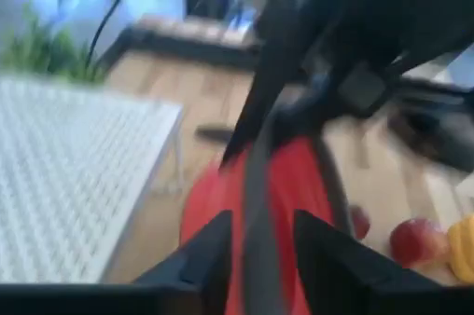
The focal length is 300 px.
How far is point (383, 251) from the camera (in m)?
0.38
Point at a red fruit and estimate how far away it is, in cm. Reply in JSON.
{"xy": [419, 243], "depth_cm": 33.7}
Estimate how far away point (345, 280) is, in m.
0.07
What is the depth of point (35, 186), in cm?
23.1
